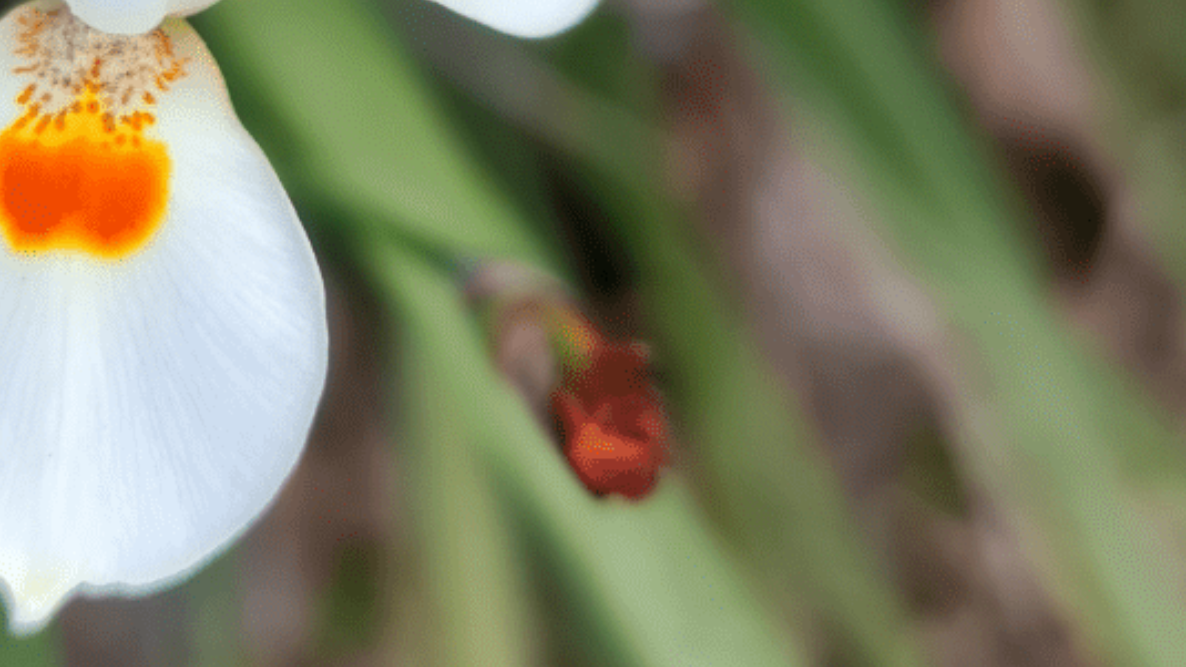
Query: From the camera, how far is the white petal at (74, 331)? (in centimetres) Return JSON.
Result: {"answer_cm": 11.6}
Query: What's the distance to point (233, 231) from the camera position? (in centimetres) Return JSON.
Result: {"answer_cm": 11.8}
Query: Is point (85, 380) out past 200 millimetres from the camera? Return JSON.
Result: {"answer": false}
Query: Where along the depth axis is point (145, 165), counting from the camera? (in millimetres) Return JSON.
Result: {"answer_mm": 121}
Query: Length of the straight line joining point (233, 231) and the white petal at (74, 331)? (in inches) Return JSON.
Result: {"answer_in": 0.4}
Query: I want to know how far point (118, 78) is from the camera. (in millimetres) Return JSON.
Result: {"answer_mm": 124}
